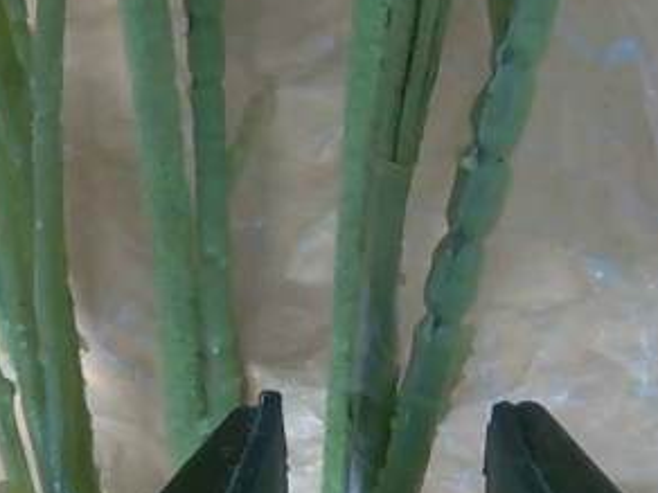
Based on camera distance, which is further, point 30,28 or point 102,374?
point 102,374

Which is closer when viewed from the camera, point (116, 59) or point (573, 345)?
point (573, 345)

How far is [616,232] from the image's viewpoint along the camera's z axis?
0.385 feet

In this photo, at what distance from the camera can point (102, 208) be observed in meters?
0.143

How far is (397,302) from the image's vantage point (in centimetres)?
12.5

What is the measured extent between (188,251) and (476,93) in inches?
1.86

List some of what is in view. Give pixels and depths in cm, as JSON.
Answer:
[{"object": "flowers", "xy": [134, 55], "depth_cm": 12.3}]

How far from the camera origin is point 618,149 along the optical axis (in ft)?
0.382

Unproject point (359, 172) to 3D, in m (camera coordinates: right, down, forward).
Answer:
(0.004, -0.011, 0.124)

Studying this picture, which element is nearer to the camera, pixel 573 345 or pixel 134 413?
pixel 573 345

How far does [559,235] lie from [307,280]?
0.038m

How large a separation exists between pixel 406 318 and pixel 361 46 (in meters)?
0.039

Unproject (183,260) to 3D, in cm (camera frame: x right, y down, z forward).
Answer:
(-2.1, 0.2, 12.9)

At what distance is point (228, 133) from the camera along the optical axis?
0.135 m

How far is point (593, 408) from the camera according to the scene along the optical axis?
12.0cm

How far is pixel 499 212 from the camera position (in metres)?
0.123

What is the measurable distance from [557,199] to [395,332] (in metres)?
0.029

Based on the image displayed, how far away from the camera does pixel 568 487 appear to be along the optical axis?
73mm
